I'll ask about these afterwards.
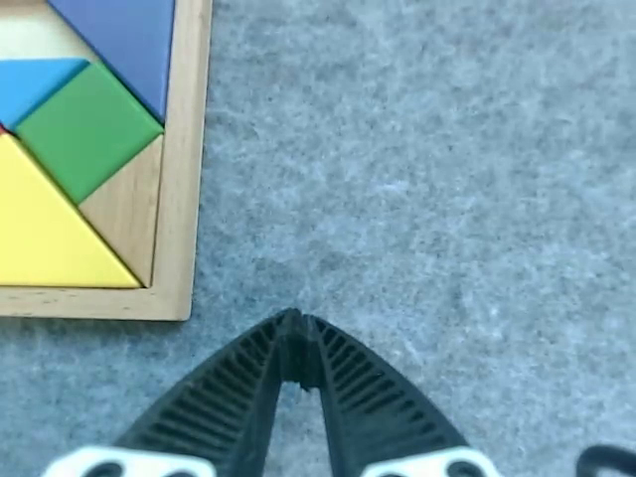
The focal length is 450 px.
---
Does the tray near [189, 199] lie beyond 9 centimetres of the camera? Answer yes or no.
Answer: Yes.
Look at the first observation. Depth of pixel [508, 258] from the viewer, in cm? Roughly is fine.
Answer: Around 14 centimetres.
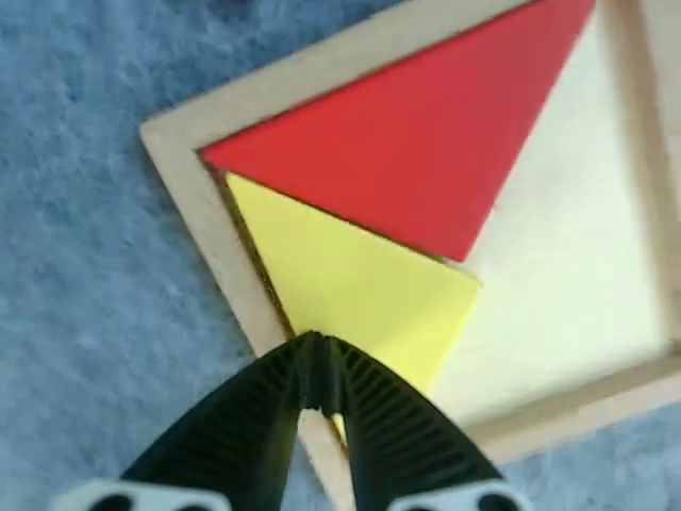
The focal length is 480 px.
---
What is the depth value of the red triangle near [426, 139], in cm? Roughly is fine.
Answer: Around 11 centimetres.
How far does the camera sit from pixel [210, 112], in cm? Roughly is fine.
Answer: Around 10 centimetres.
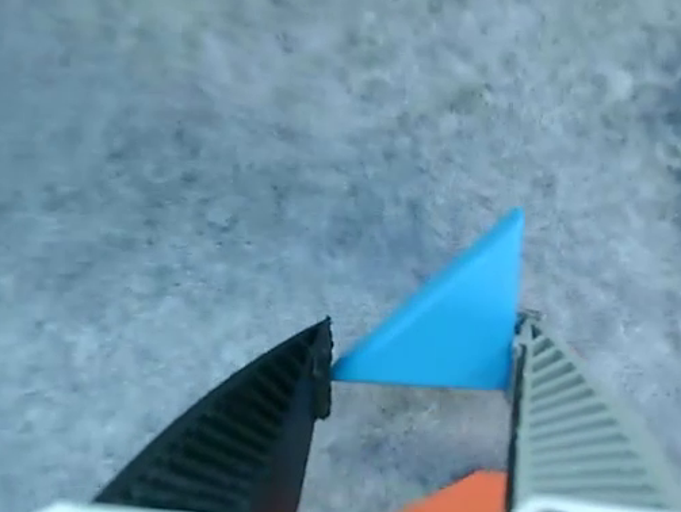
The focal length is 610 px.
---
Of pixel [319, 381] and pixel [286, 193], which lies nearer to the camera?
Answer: Pixel [319, 381].
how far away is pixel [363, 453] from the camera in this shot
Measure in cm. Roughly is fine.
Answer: Around 16 centimetres.
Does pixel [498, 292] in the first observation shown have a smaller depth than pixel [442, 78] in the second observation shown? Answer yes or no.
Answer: No.
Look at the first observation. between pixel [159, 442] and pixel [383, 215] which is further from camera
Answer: Pixel [383, 215].
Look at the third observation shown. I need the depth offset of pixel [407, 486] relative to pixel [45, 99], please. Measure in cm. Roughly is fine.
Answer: Around 2 centimetres.
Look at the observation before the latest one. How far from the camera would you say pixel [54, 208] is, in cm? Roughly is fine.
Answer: Around 12 centimetres.
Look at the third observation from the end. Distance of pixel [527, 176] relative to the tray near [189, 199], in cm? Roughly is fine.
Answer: Around 11 centimetres.
